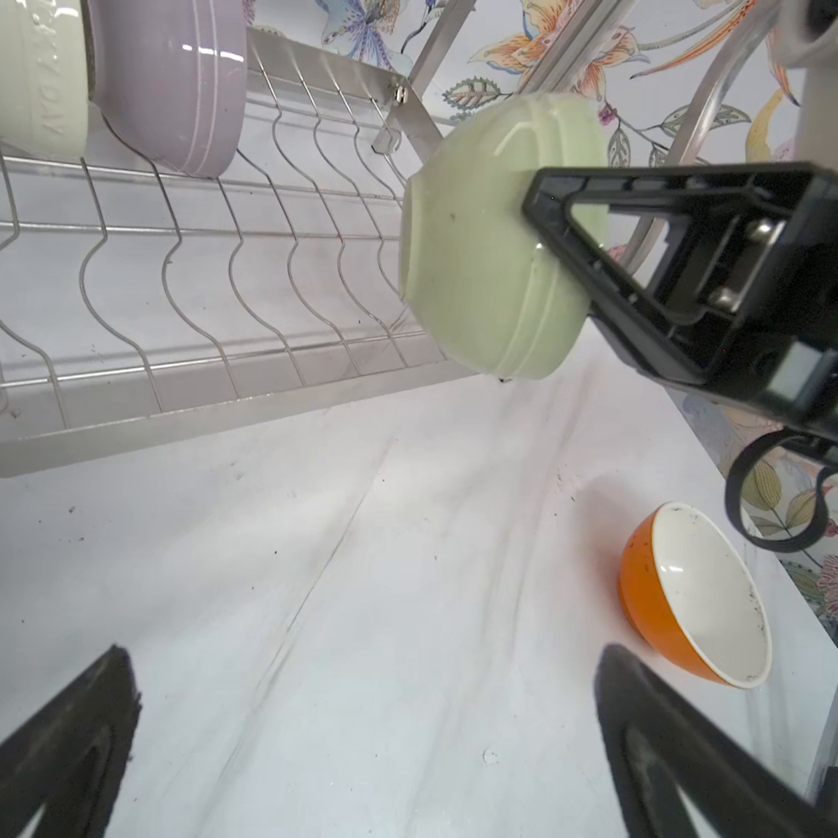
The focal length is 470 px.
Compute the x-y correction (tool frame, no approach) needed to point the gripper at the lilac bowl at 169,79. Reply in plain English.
The lateral and vertical move bringing the gripper in line with the lilac bowl at 169,79 is 3.7 inches to the left and 4.7 inches up.

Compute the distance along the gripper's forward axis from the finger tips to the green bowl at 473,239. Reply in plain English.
The remaining forward travel before the fingers are even with the green bowl at 473,239 is 4.9 inches.

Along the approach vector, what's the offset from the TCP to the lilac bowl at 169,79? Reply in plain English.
For the fingertips to be even with the lilac bowl at 169,79, the arm must advance 8.5 inches.

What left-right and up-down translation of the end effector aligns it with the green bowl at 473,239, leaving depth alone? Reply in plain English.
Pointing the fingers straight at the green bowl at 473,239 calls for a shift of 1.7 inches to the right and 2.4 inches up.

